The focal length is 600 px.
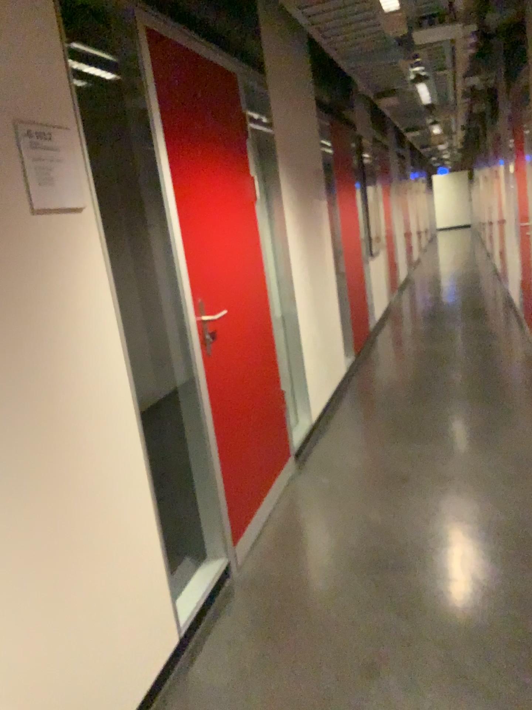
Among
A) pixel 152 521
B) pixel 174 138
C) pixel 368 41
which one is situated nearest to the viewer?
pixel 152 521

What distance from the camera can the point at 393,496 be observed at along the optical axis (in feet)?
9.57

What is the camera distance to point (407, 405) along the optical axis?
13.6 feet

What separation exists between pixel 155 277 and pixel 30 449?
3.18ft

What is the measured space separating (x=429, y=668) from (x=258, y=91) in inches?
110

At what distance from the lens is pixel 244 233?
2.89 metres

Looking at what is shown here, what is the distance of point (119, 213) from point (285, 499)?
2.09 metres

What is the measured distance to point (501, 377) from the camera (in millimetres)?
4461

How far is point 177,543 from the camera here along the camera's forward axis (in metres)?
2.70

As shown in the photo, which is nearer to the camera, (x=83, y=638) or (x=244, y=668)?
(x=83, y=638)

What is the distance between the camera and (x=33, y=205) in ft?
4.72

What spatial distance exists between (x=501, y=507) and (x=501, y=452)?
0.61 meters

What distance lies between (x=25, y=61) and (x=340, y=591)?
2.00m

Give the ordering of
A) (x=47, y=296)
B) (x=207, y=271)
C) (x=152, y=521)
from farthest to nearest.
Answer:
1. (x=207, y=271)
2. (x=152, y=521)
3. (x=47, y=296)

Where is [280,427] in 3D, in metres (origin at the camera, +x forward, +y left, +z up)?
(3.23, -0.08, -0.43)

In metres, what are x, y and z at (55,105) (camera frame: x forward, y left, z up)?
(1.56, 0.55, 0.63)

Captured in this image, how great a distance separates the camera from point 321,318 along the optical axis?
4.27 meters

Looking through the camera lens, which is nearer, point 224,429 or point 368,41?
point 224,429

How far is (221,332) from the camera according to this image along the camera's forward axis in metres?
2.52

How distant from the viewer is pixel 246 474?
270 cm

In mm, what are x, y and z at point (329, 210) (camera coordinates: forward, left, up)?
(4793, -522, 1094)

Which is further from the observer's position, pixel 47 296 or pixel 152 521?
pixel 152 521

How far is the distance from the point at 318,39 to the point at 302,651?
3163mm
